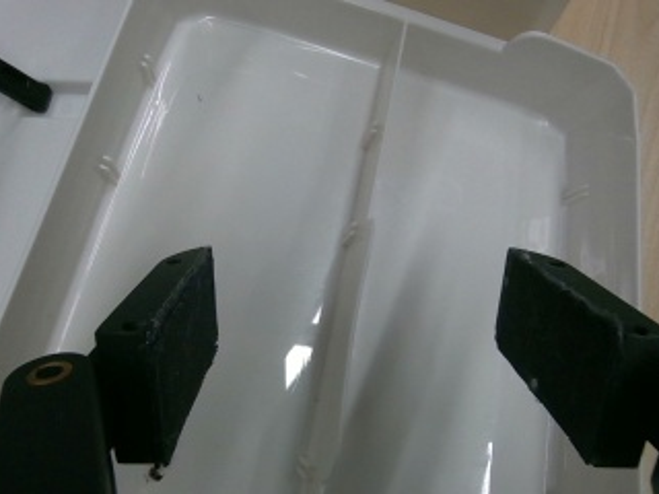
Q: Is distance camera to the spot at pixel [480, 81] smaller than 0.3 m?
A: yes
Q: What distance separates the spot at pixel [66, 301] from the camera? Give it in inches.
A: The spot at pixel [66, 301] sits about 5.7 in away.
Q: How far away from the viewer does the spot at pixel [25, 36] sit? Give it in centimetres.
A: It's 17.8 cm away.
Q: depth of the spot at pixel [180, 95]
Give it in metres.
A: Somewhere near 0.169 m.
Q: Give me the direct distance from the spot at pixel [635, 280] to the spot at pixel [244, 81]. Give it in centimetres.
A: They're about 15.4 cm apart.
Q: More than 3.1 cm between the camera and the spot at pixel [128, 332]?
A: yes
